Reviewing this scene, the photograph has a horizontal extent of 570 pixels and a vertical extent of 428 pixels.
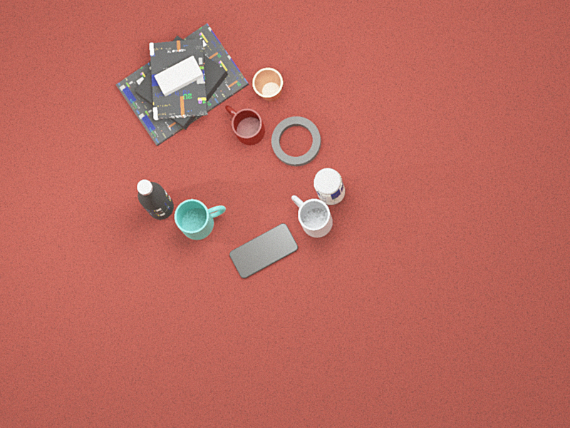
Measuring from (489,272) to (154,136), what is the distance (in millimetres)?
810

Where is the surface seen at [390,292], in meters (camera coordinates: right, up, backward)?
(0.234, -0.172, -4.586)

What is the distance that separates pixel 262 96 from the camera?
4.62 m

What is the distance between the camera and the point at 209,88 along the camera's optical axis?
4.65 metres

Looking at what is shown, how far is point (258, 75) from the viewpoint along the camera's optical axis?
15.185ft

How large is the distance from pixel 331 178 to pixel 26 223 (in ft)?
2.34

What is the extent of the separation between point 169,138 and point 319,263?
446 mm

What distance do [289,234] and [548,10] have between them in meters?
0.77

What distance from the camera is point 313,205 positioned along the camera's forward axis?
4.59 m

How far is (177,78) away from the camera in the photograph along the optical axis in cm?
462.6

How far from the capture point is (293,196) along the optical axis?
457.3 cm

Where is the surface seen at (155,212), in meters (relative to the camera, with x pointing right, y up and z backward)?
(-0.285, 0.002, -4.580)

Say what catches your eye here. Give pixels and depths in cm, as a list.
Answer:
- book (185, 95): 464.2 cm
- cup (268, 84): 469.4 cm

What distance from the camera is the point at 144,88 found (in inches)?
183.72

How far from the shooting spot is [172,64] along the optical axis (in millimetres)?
4658
